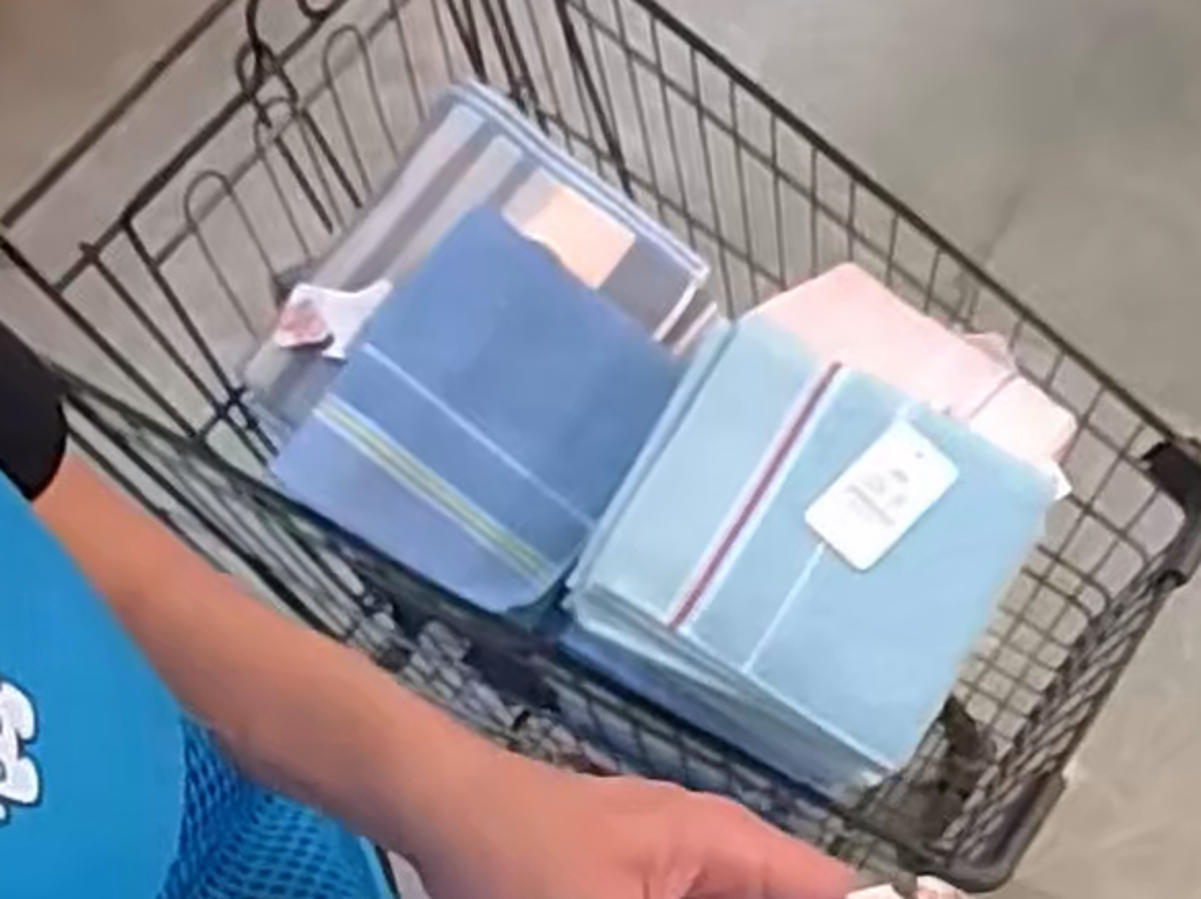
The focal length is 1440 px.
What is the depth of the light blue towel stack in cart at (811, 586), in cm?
73.1
